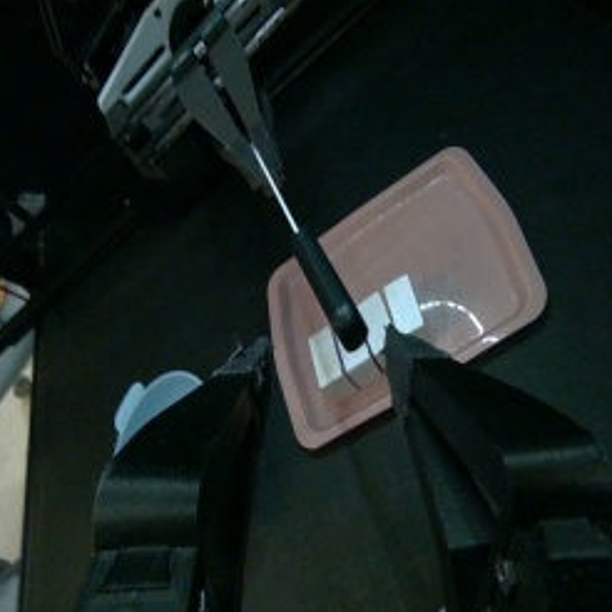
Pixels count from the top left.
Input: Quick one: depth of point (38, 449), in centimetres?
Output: 51.4
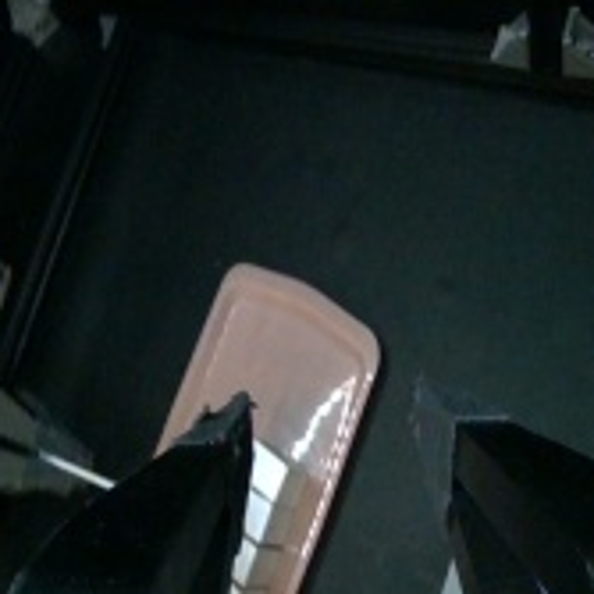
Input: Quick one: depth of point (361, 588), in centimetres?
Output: 36.9
